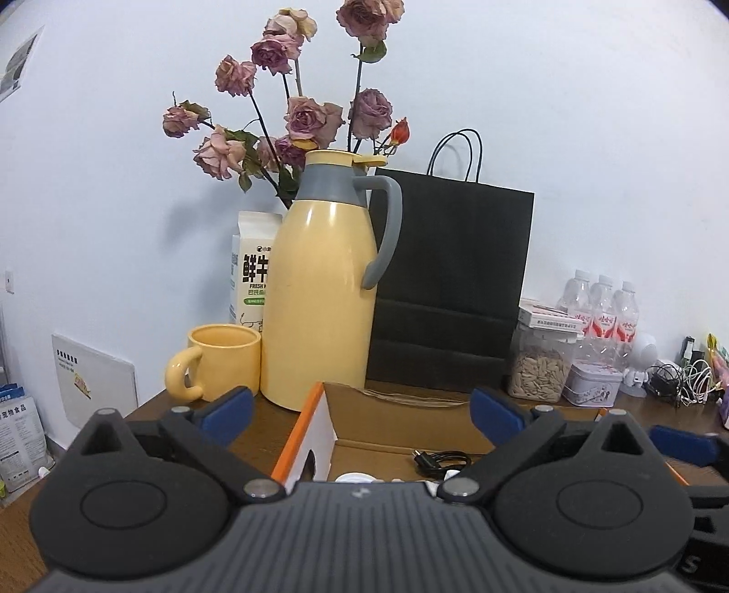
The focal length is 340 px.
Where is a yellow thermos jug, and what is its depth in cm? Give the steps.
Pixel: (327, 266)
Edges: (295, 410), (356, 154)
Size in the image = sqrt((356 - 295)**2 + (410 - 154)**2) = 263 px
Actual size ~ 31.3 cm
Depth = focal length * actual size / size in the image = 340 * 31.3 / 263 = 40.5 cm
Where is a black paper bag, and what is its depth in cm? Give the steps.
Pixel: (446, 307)
Edges: (428, 387), (456, 180)
Size in the image = sqrt((456 - 428)**2 + (387 - 180)**2) = 209 px
Actual size ~ 32.8 cm
Depth = focal length * actual size / size in the image = 340 * 32.8 / 209 = 53.4 cm
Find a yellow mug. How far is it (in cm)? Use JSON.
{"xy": [221, 359], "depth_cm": 37.1}
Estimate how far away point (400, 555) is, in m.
0.041
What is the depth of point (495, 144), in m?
0.559
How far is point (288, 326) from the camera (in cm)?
38.7
